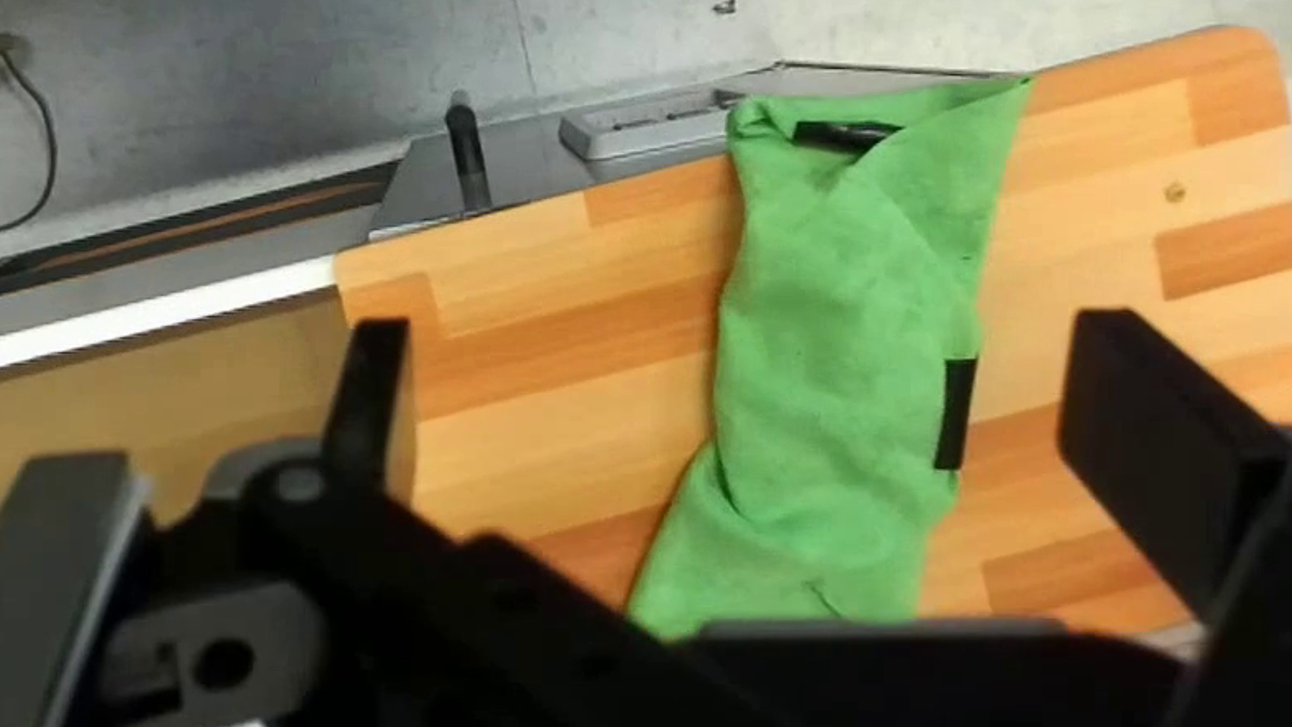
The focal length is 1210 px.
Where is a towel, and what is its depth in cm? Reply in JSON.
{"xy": [809, 509], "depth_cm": 50.8}
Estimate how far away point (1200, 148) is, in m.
0.507
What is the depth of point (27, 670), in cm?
8.9
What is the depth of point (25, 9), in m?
1.063
